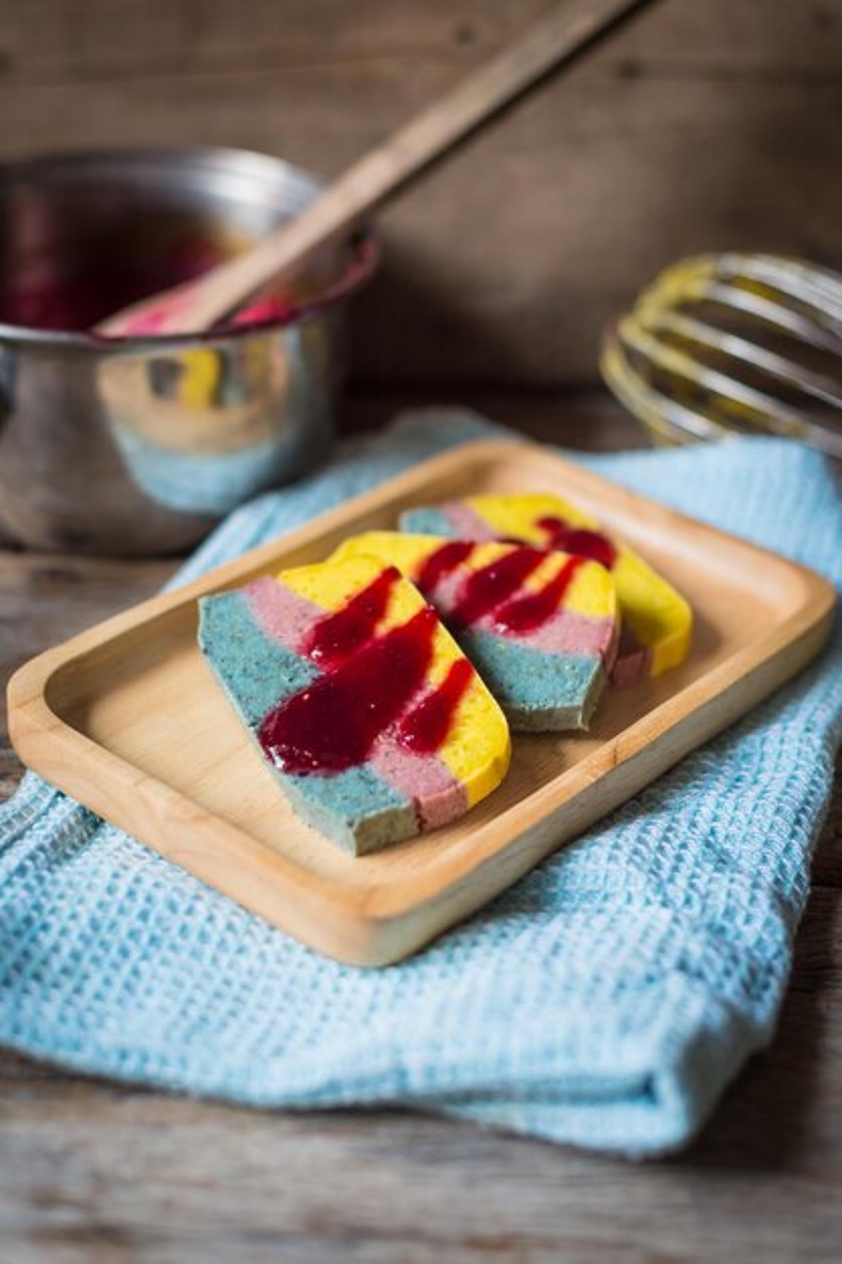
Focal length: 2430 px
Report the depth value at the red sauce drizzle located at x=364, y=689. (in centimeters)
Maybe 71.4 cm.
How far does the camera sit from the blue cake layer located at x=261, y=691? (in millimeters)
It's 720 mm away.
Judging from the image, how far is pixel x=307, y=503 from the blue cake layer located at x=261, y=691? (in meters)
It comes to 0.164 m.
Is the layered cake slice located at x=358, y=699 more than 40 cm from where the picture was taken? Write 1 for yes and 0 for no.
1
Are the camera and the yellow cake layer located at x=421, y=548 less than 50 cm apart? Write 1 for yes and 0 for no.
0
